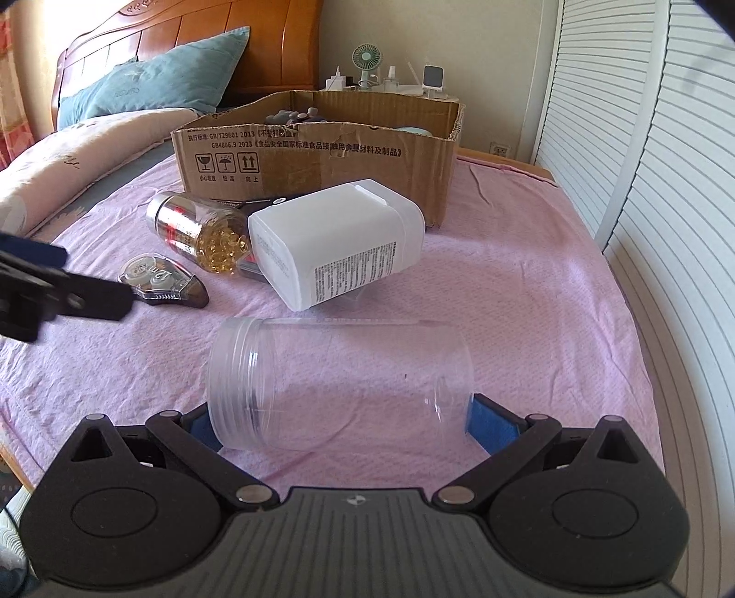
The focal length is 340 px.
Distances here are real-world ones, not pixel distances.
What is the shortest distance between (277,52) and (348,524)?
1313 millimetres

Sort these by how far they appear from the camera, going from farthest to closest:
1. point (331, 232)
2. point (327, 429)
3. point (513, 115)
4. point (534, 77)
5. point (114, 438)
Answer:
point (513, 115) → point (534, 77) → point (331, 232) → point (327, 429) → point (114, 438)

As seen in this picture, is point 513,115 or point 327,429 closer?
point 327,429

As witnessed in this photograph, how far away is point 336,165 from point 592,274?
221 mm

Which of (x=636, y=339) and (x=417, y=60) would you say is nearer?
(x=636, y=339)

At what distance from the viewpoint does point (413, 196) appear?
24.0 centimetres

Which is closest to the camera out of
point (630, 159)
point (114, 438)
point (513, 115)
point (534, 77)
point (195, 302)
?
point (114, 438)

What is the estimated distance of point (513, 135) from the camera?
1.108 m

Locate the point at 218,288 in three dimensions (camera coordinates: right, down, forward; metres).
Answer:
(-0.089, -0.018, 0.210)

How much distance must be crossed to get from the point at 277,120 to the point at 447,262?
0.882 feet

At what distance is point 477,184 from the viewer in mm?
344

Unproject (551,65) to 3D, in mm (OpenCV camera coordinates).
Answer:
(702, -902, 827)

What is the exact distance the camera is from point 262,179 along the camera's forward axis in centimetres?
26.6

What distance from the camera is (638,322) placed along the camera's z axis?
1.283 ft

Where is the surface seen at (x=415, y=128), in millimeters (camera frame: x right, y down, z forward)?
(73, -232, 373)

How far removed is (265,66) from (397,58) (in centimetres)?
48.4

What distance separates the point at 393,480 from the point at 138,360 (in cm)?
15.1

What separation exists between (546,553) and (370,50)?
4.103 ft

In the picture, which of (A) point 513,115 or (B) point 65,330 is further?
(A) point 513,115

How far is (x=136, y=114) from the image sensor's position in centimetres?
71.5

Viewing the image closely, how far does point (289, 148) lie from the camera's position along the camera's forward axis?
24.0 centimetres

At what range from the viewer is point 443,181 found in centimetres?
22.7

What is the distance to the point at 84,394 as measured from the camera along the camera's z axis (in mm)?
145
